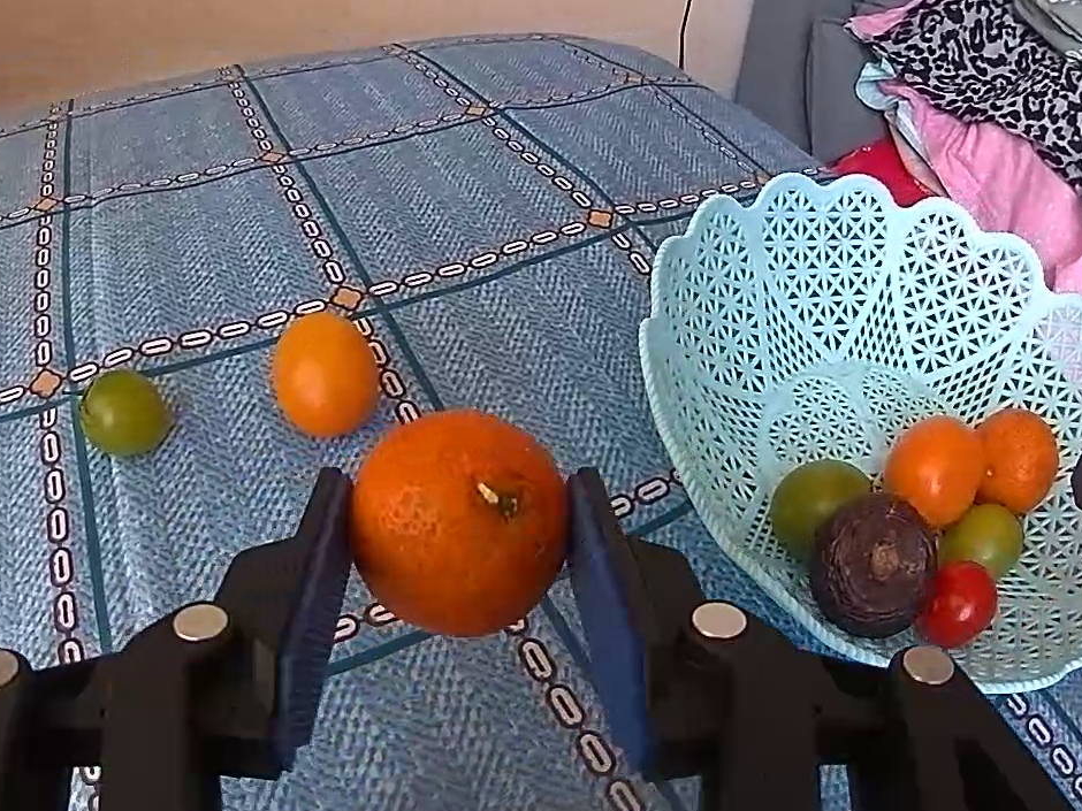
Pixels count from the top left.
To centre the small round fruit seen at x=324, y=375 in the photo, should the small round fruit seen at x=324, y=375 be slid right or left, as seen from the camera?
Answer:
right
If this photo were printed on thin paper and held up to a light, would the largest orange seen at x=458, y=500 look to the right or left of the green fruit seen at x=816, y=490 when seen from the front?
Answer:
left
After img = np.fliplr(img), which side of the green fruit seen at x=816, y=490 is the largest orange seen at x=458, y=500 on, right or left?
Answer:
right
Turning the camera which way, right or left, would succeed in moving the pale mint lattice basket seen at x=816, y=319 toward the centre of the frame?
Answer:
right
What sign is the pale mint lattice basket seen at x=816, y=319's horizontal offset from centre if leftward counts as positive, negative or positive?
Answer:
negative
